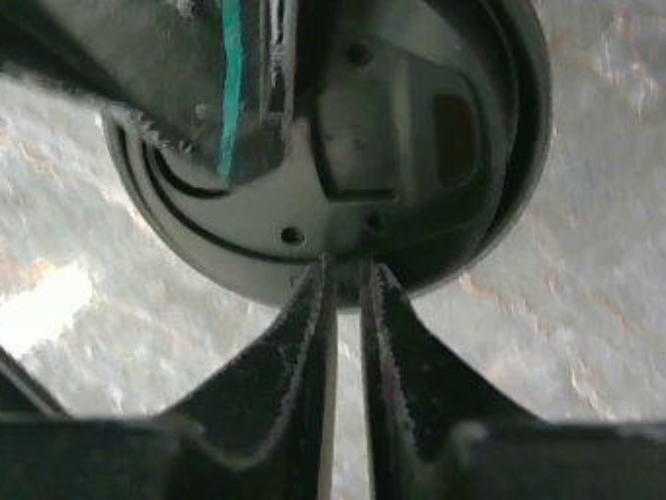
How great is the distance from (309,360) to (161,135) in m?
0.041

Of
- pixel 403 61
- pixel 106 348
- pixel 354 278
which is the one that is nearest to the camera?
pixel 403 61

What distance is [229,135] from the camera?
0.386 feet

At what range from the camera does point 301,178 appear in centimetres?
14.3

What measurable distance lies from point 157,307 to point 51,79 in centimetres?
19.4

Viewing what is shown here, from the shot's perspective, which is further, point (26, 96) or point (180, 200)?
point (26, 96)

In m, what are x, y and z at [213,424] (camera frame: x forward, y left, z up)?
(0.080, 0.012, -0.018)

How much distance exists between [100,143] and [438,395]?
199mm

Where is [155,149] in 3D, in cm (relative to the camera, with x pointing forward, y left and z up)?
(15.2, 3.5, 2.0)

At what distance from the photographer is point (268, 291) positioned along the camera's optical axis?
0.515ft

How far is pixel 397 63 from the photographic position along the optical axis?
0.130 m

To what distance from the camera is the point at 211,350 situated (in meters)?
0.296

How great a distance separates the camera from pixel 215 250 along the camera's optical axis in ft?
0.505

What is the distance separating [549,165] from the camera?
0.246 metres

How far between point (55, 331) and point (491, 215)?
21.0 cm

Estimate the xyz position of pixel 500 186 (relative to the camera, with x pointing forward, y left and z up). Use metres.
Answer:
(0.140, -0.031, 0.012)

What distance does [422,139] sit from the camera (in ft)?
0.446

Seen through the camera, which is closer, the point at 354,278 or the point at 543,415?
the point at 543,415

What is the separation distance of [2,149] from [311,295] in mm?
179

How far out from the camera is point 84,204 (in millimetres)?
271

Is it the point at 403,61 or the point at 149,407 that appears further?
the point at 403,61

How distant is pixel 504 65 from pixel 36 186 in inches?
7.51

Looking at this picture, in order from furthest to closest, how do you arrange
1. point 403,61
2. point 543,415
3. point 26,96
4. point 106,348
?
point 106,348 → point 26,96 → point 403,61 → point 543,415
